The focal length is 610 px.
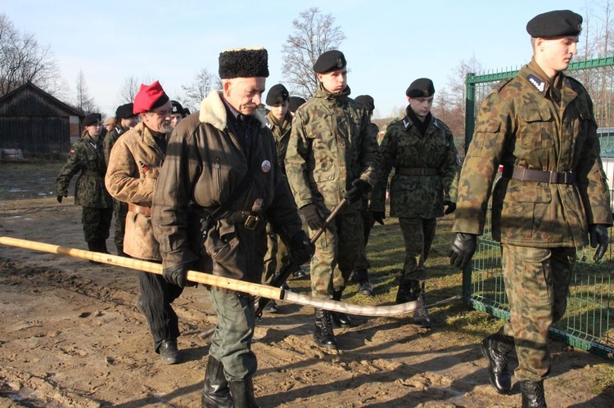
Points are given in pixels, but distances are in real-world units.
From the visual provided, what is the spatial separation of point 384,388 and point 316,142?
2077mm

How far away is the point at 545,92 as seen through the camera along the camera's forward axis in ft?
11.9

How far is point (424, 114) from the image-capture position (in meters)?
5.79

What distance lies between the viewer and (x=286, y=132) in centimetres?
702

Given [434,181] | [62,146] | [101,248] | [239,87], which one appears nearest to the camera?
[239,87]

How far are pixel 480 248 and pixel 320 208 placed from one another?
6.67ft

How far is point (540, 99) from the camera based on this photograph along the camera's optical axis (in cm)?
362

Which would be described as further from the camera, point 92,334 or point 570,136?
point 92,334

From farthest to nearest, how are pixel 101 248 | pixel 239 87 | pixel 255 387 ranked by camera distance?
pixel 101 248
pixel 255 387
pixel 239 87

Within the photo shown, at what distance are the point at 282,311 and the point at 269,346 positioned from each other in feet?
3.57

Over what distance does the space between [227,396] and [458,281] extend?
408 cm

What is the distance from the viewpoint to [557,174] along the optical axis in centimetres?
364

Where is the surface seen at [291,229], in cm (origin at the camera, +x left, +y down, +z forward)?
(10, 16, 397)

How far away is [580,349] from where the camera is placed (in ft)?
16.0

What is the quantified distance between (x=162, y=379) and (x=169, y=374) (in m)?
0.09

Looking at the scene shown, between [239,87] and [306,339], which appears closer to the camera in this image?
[239,87]

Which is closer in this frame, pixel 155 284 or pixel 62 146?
pixel 155 284

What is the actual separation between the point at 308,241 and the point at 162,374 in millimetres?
1498

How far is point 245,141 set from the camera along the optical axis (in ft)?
11.6

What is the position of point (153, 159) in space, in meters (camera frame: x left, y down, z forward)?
(1.21, -0.35, 4.84)

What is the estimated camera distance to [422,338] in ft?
17.1

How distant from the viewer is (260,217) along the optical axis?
11.7 ft

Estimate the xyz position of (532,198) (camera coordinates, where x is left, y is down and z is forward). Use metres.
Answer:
(-1.33, -0.03, 3.62)
